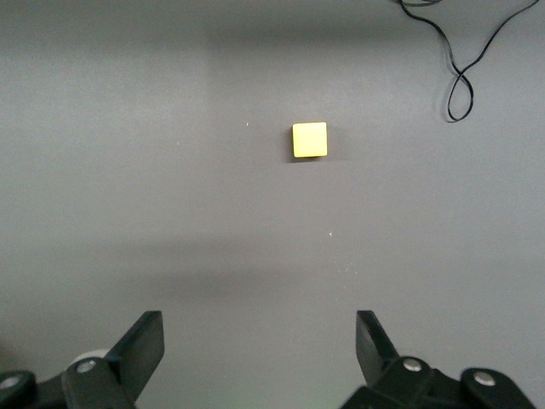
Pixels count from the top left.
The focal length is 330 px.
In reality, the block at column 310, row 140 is 5.3 centimeters wide.
